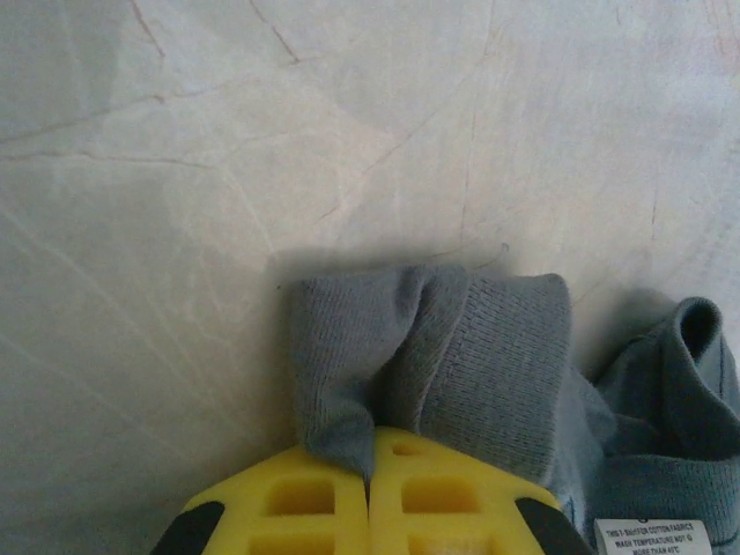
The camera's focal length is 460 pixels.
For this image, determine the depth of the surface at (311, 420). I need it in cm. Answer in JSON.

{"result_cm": 7.1}

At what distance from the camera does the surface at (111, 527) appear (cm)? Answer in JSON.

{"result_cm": 6.7}

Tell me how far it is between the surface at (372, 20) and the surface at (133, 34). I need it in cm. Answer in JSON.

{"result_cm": 3.2}

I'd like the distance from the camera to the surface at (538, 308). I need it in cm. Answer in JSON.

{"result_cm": 9.0}

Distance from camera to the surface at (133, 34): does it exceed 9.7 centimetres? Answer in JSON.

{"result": false}

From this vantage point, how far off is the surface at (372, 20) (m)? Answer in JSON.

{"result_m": 0.063}

